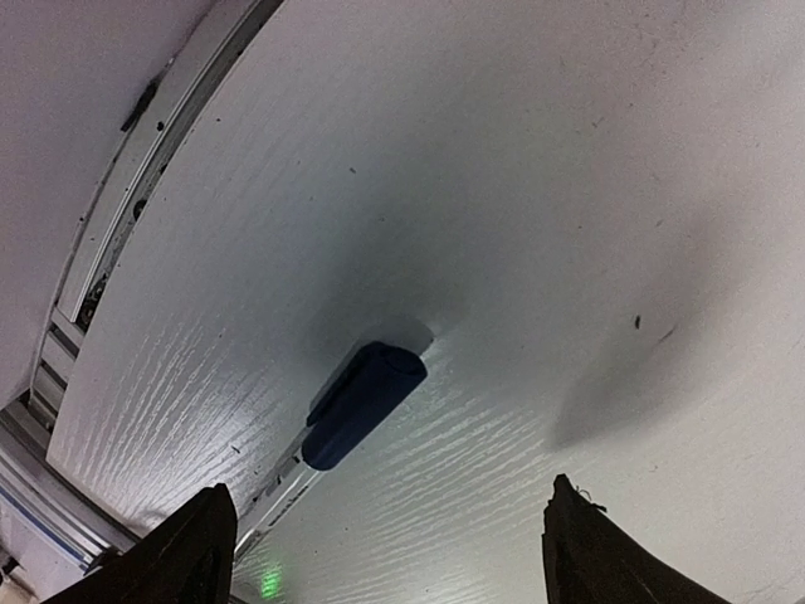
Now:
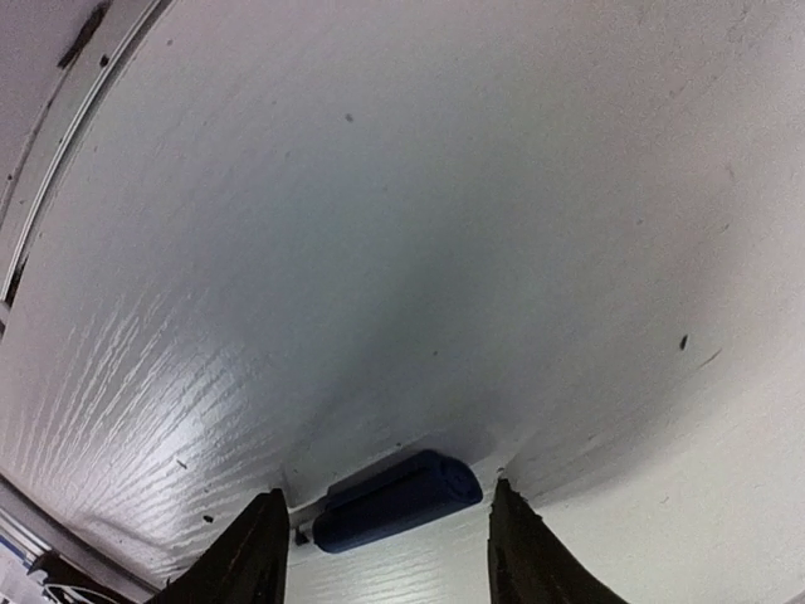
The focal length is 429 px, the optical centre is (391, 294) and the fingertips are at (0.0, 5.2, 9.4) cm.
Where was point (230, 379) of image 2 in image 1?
[276, 372]
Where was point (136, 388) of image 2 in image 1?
[199, 384]
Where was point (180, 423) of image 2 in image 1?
[235, 412]
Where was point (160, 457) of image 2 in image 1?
[217, 445]
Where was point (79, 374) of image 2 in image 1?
[149, 377]
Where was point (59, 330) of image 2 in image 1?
[133, 339]
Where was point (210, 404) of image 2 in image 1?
[260, 393]
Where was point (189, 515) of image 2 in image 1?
[241, 498]
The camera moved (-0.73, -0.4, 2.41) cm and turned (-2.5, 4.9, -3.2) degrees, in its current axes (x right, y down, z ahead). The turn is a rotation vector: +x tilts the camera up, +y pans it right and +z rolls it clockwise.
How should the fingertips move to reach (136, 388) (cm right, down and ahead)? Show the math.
Match in image 1: (199, 384)
Lens distortion: too large to triangulate
Depth by eye ≈ 8.8 cm
Right of the camera ≈ -6.0 cm
Down from the camera ≈ 2.2 cm
Offset = (right, down, depth) − fingertips = (-6.0, 2.2, 8.8) − (0.0, 5.2, 9.4) = (-6.0, -3.0, -0.6) cm
Between the fingers? no
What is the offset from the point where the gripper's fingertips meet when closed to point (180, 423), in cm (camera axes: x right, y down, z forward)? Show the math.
Match in image 1: (235, 412)
Lens distortion: too large to triangulate
Depth by eye ≈ 9.1 cm
Right of the camera ≈ -5.1 cm
Down from the camera ≈ 3.1 cm
Offset = (right, down, depth) − fingertips = (-5.1, 3.1, 9.1) − (0.0, 5.2, 9.4) = (-5.1, -2.1, -0.3) cm
Between the fingers? no
